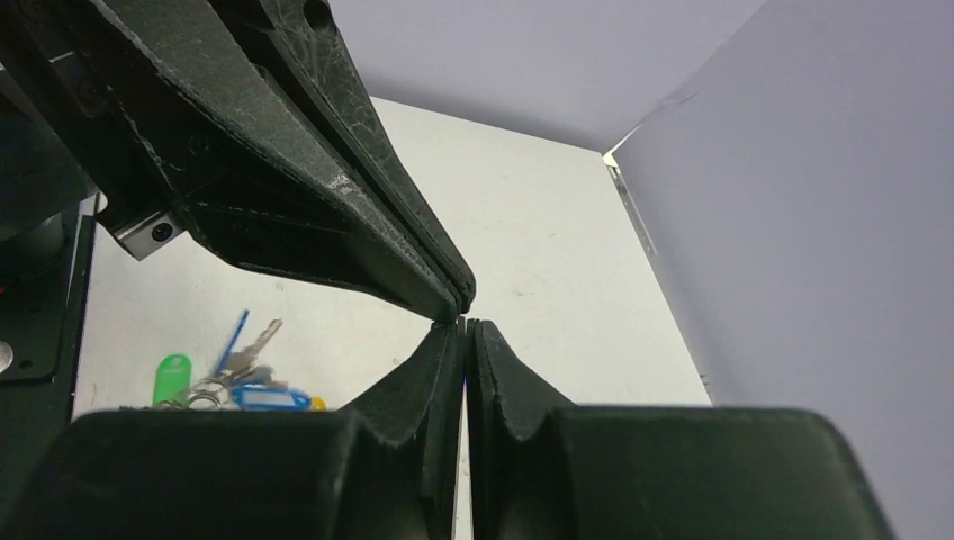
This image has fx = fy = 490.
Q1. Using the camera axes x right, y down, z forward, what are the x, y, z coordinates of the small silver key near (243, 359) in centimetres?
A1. (-18.5, 7.3, 39.1)

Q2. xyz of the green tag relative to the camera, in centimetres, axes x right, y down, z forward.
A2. (-22.4, 7.7, 36.1)

